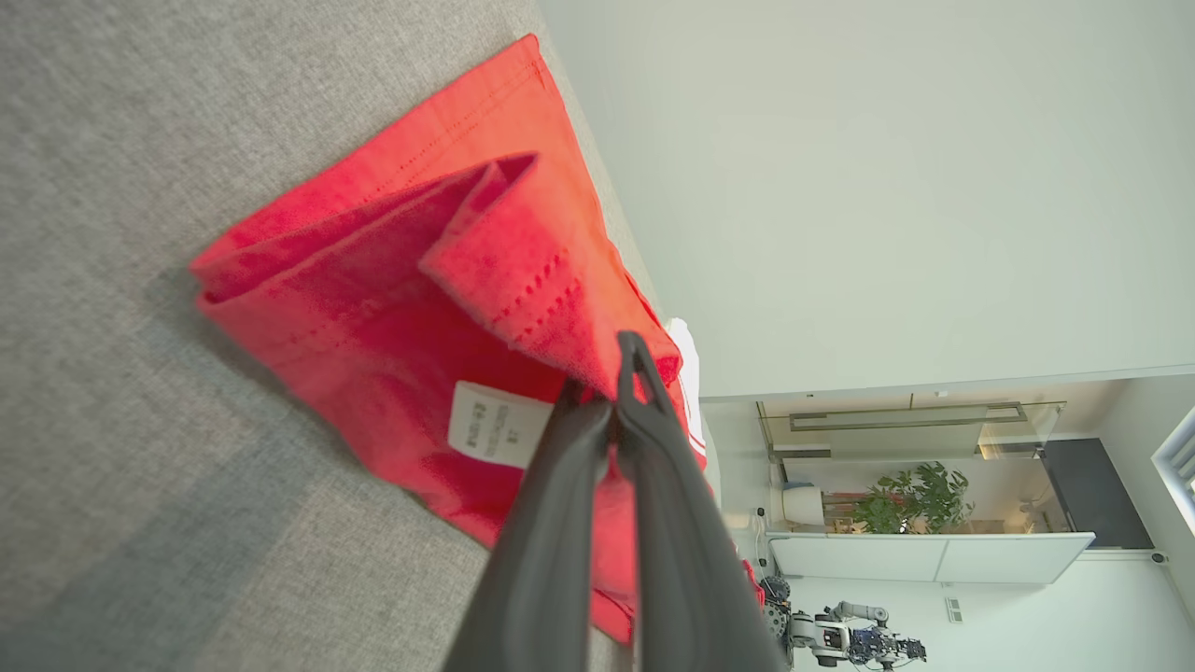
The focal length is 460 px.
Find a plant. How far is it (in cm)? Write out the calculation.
Position in the image: (915, 496)
Endpoints: (855, 514), (964, 491)
Size in the image = √((964 − 855)² + (514 − 491)²) = 111 px
Real size ≈ 90.4 cm
Distance = focal length × real size ÷ size in the image = 460 × 90.4 ÷ 111 = 374.6 cm
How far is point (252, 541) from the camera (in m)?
0.099
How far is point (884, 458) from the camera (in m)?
3.844
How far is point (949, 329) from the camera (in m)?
0.708
